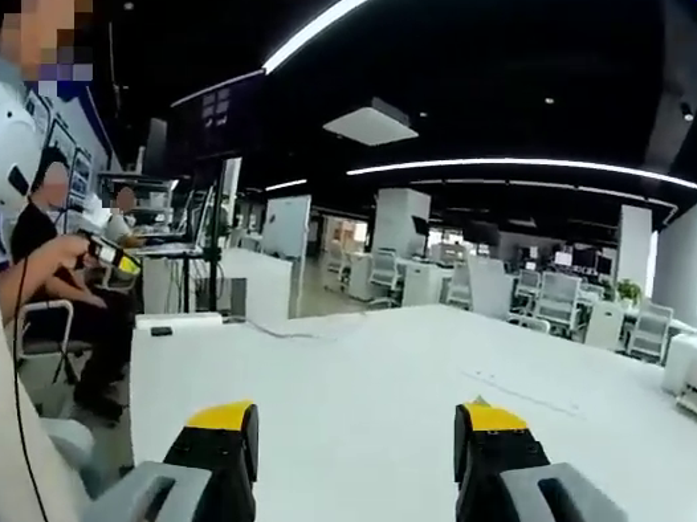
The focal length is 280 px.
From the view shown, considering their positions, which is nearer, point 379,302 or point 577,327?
point 577,327

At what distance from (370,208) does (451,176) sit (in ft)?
5.414

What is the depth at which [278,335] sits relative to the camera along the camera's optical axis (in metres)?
0.615

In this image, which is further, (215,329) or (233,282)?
(233,282)

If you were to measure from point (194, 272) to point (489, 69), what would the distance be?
3.012m

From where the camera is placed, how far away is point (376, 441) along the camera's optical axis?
0.959ft

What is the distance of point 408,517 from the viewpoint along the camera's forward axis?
0.171 meters

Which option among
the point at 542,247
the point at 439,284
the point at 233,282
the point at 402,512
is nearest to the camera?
the point at 402,512

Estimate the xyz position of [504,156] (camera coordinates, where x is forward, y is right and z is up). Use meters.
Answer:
(3.516, 2.307, 1.607)

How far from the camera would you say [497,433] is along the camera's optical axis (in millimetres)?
70

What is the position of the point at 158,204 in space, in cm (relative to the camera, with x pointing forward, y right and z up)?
(390.1, -323.7, 102.0)

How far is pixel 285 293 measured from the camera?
2268 millimetres

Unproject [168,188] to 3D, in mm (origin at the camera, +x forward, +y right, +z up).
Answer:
(4014, -3108, 1308)

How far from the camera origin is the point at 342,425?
32.1cm

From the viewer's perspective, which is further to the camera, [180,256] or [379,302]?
[379,302]

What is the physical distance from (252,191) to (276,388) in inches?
202.38

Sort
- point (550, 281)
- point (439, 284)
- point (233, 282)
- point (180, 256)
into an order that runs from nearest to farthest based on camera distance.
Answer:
point (180, 256) < point (233, 282) < point (550, 281) < point (439, 284)

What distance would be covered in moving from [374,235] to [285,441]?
16.618ft

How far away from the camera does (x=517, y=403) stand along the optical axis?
1.253ft

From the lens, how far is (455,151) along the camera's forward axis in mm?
4128

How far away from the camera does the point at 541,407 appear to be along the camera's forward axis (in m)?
0.357

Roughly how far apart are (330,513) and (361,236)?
5.227m

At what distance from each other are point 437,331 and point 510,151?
3.984 m
